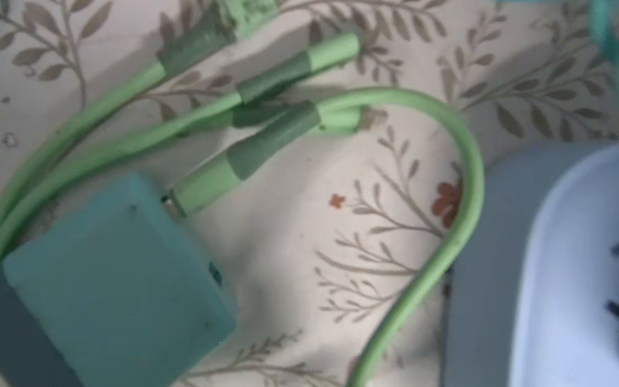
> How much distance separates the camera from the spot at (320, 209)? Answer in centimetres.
11.8 cm
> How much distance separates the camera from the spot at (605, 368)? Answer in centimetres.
10.2 cm
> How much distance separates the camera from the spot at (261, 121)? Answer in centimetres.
11.0 cm
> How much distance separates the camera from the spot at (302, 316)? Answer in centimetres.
11.9 cm
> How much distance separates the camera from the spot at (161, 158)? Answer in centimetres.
10.8 cm
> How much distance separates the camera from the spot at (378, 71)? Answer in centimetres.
11.8 cm
